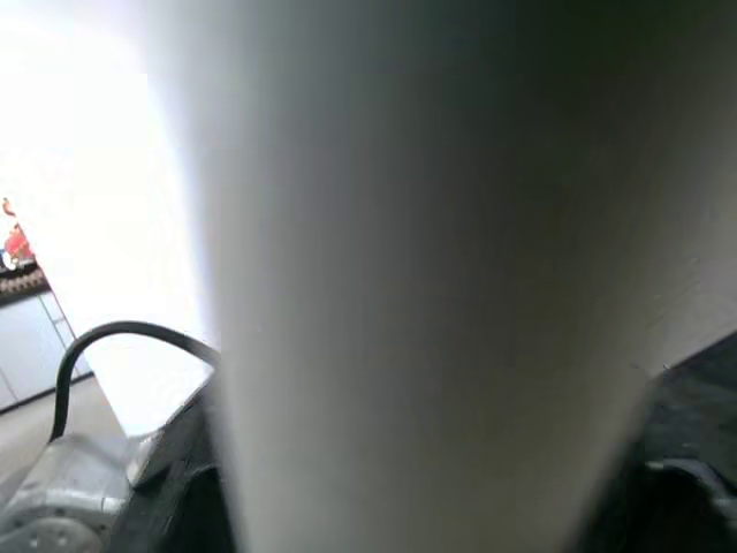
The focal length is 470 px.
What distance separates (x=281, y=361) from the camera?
70mm

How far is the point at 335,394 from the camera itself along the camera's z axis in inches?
2.81

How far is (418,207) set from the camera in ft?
0.27

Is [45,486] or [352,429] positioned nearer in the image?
[352,429]

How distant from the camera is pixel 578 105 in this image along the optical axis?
0.250 ft

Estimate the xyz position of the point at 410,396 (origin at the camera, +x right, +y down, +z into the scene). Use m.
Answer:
(0.007, 0.023, 0.086)

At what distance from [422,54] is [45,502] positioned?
0.811ft

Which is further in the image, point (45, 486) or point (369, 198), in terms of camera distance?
point (45, 486)

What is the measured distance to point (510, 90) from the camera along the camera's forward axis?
0.245 ft

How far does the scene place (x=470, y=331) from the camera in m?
0.09

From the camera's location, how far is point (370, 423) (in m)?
0.08

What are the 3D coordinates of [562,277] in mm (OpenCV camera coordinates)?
(35, 1, 85)

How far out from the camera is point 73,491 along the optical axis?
21.2 centimetres

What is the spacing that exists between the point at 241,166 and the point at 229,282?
16 mm

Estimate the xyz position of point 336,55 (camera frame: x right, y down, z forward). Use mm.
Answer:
(-6, -39, 82)

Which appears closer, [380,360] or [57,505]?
[380,360]

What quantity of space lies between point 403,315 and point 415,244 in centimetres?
1.3

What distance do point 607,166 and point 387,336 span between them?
53 mm

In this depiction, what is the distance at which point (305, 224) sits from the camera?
88 mm

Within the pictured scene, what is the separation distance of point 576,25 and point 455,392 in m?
0.07

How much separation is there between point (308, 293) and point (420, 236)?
0.077ft
